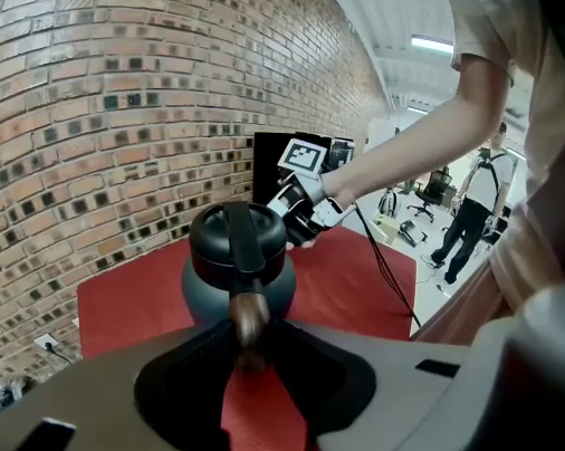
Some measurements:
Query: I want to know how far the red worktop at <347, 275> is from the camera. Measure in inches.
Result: roughly 16.6 in
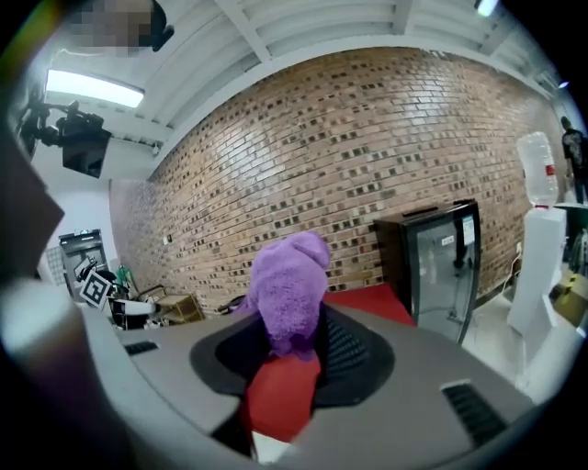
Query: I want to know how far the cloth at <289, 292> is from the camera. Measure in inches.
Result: roughly 3.3 in
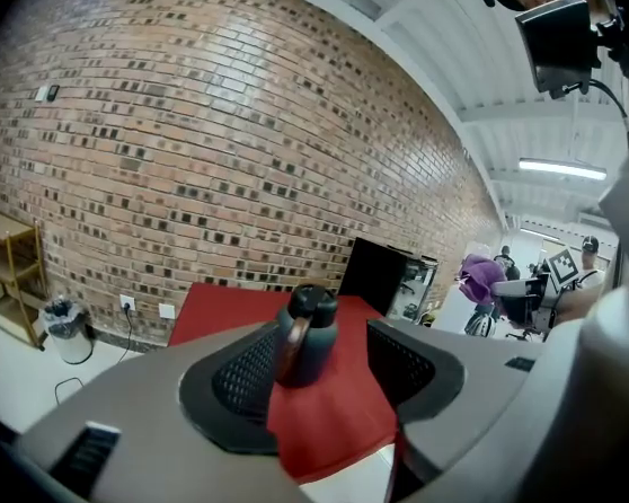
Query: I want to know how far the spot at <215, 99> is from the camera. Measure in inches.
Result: roughly 21.4 in
